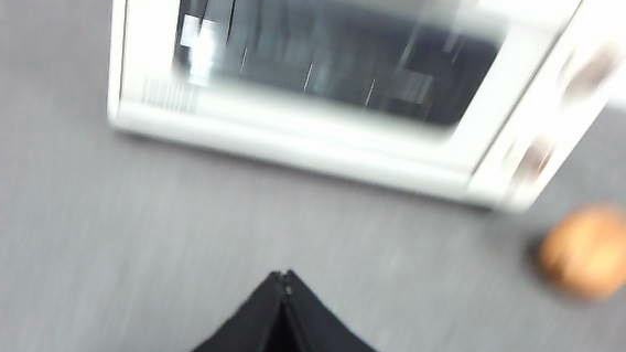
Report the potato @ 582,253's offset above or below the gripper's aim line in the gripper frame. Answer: 11.0 cm down
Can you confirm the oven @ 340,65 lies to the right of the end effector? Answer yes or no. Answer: yes
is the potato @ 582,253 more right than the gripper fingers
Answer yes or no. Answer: yes
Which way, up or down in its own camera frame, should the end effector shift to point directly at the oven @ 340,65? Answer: up
